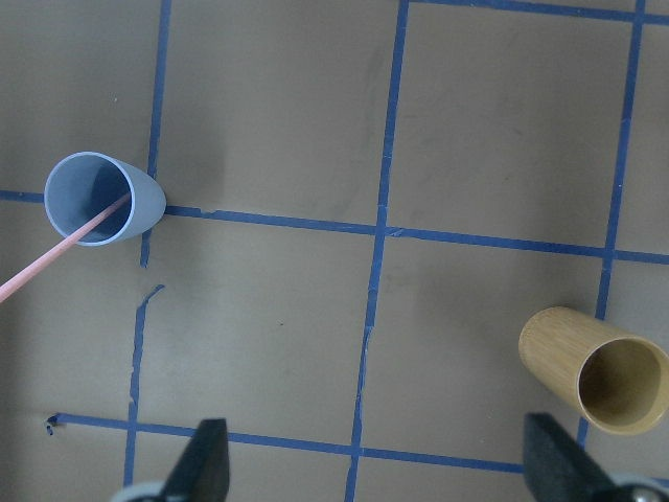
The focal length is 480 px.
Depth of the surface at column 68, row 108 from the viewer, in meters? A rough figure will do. Around 0.51 m.
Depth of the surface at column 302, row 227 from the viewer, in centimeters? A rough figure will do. Around 51 cm.
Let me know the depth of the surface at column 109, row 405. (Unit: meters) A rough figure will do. Around 0.53 m.
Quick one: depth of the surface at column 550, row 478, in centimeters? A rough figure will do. Around 13 cm.
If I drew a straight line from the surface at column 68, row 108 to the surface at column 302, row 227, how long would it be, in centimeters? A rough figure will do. Around 28 cm.
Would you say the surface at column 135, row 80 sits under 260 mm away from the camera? No.
